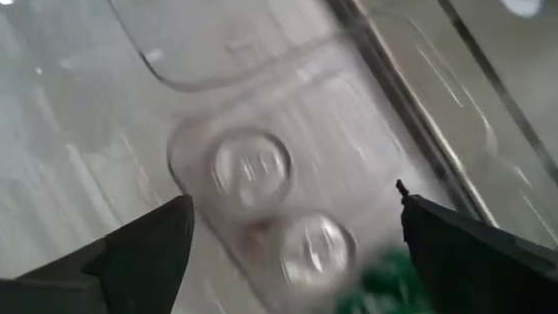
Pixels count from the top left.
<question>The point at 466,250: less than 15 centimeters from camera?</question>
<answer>yes</answer>
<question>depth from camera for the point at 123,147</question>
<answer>31.4 centimeters</answer>
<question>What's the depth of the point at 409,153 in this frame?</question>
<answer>39.8 centimeters</answer>
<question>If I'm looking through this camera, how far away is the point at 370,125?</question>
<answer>39.1 centimeters</answer>
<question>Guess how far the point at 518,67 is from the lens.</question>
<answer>175.2 centimeters</answer>
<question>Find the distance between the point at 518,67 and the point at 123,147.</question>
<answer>206.6 centimeters</answer>
